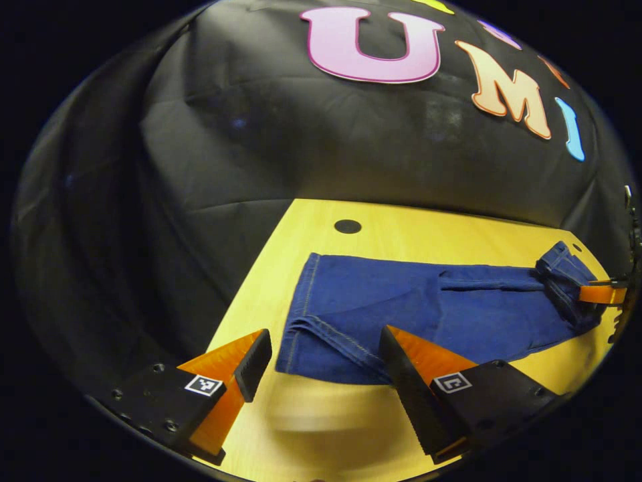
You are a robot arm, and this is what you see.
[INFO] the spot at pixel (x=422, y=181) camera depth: 17.9 inches
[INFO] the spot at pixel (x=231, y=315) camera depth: 9.3 inches
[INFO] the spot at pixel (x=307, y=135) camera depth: 16.6 inches
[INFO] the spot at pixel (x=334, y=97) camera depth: 14.0 inches
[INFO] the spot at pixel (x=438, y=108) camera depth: 12.8 inches
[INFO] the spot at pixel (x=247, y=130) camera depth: 16.5 inches
